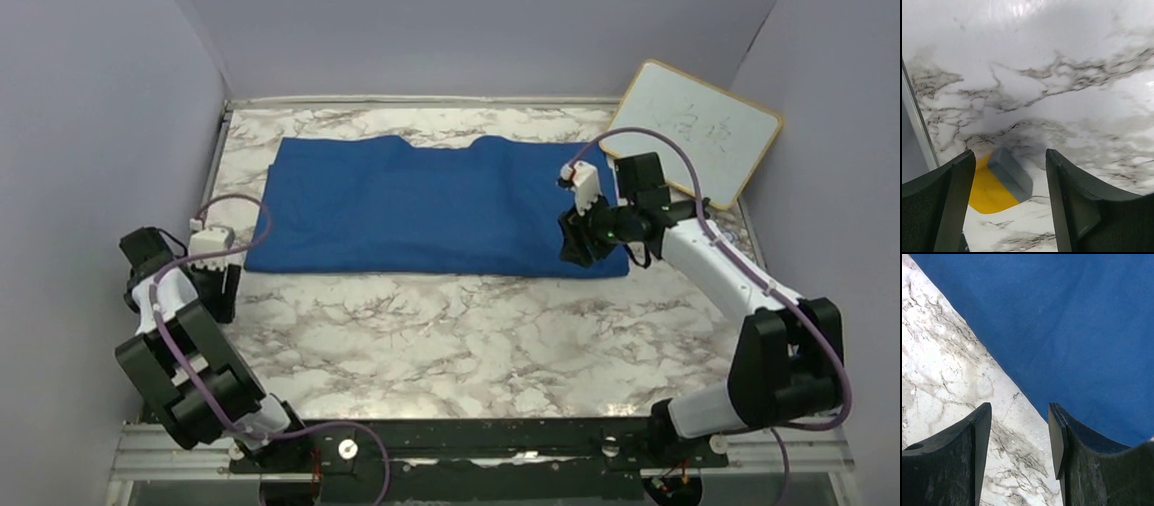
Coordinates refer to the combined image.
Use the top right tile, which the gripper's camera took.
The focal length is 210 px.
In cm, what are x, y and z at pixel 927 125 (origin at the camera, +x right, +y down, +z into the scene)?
(-8.0, 0.0, 16.2)

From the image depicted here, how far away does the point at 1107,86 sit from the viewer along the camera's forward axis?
13.4 centimetres

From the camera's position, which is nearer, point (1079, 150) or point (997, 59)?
point (997, 59)

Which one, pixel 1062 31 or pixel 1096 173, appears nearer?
pixel 1062 31

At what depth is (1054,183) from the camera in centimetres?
11.1

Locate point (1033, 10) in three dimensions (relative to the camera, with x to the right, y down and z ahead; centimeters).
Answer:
(0.3, -6.7, 12.0)

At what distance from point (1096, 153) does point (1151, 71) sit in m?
0.065

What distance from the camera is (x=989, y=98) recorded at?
0.147 meters

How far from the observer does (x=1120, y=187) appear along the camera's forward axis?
16.7 centimetres

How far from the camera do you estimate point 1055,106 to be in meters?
0.144

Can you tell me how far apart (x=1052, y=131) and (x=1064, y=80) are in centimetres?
3.8

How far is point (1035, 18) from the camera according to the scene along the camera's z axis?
12.2 cm

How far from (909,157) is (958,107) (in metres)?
0.074

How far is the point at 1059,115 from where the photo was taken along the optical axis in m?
0.146

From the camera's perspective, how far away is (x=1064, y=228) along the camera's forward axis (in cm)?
8.8

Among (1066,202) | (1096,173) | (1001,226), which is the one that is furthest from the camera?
(1001,226)

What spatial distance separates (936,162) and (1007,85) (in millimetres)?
104

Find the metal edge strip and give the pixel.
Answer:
[908, 100]

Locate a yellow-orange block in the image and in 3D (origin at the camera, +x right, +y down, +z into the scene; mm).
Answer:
[988,192], at (-30, 50, 153)
